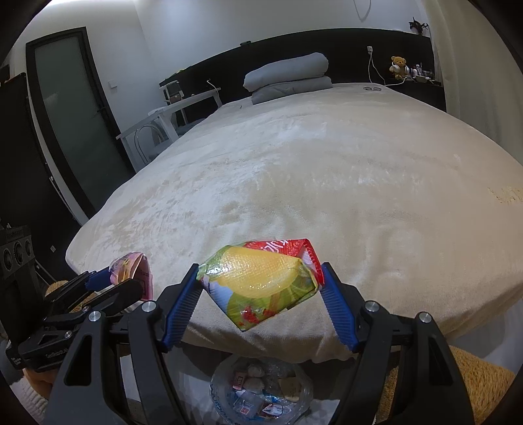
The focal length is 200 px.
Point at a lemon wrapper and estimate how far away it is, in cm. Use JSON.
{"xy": [251, 283], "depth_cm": 9.6}
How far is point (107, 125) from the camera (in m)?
1.231
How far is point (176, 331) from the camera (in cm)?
6.8
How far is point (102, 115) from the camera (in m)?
1.169
